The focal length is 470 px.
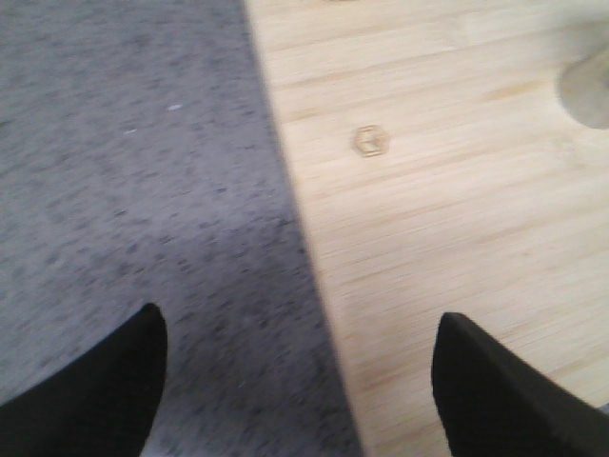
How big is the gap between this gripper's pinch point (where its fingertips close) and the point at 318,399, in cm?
9.3

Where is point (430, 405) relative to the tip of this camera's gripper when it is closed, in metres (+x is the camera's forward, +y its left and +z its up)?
(0.068, -0.049, -0.043)

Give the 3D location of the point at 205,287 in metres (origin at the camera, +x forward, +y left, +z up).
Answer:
(0.207, 0.044, -0.034)

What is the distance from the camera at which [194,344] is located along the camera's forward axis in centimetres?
19.9

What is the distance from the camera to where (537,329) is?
200 millimetres

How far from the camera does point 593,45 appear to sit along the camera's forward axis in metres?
0.260

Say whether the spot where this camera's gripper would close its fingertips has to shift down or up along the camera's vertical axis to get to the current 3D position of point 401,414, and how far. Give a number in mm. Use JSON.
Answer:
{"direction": "down", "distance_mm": 46}

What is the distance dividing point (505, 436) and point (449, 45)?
0.208 m

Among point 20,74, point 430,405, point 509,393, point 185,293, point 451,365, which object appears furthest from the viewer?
point 20,74

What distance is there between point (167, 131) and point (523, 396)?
0.641 feet

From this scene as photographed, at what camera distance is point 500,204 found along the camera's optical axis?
0.218 metres

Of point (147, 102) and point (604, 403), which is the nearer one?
point (604, 403)

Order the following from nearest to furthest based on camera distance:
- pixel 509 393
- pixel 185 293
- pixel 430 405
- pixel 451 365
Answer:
pixel 509 393 → pixel 451 365 → pixel 430 405 → pixel 185 293

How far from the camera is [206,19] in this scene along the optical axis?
0.253 m

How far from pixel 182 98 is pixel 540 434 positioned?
0.211 metres

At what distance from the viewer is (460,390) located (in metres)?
0.101

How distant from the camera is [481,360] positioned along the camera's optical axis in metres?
0.092

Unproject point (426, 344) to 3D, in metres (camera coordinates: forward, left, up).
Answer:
(0.192, -0.049, -0.055)

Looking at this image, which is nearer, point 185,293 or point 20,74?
point 185,293

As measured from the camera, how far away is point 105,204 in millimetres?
214

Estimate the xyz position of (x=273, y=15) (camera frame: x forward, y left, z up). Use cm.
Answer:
(23.6, 1.6, 9.7)

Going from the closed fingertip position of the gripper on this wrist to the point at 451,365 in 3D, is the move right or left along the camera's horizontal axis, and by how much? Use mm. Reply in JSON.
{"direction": "right", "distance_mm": 33}

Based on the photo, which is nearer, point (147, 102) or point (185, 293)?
point (185, 293)

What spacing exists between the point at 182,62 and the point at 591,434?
0.231 m

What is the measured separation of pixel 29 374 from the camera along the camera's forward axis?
0.617ft

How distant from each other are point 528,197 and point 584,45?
10.4 cm

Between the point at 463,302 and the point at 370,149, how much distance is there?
79 millimetres
